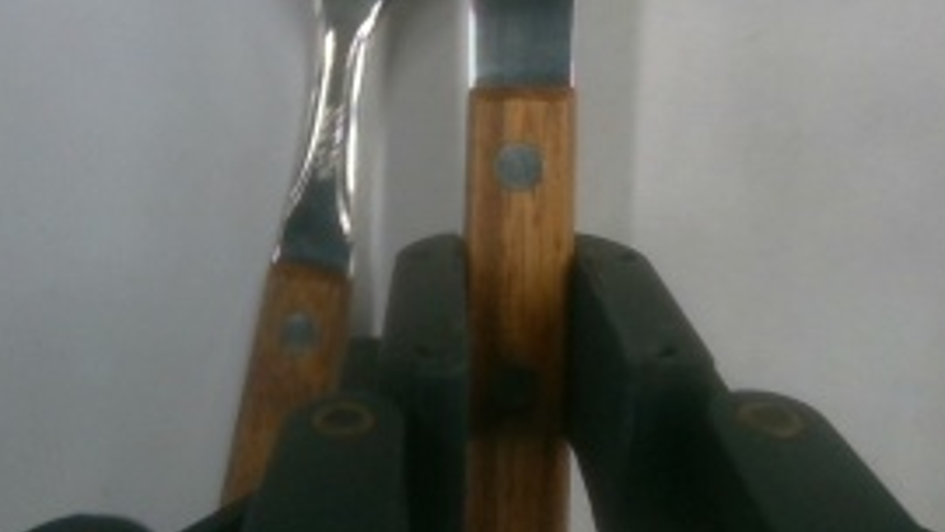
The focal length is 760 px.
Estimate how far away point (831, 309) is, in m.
0.14
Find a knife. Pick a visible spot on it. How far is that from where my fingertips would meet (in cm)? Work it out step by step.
Where the fingertips would meet: pixel (506, 303), depth ~ 11.2 cm
Knife: pixel (519, 229), depth ~ 9.0 cm
Ahead = object depth - fingertip depth = 9.0 - 11.2 = -2.2 cm
Right of the fingertips ~ 0.0 cm
Down from the fingertips ~ -1.0 cm
Distance = sqrt(ahead**2 + right**2 + down**2) = sqrt((-2.2)**2 + 0.0**2 + (-1.0)**2) = 2.4 cm
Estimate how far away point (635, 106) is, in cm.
13.2
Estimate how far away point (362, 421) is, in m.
0.07
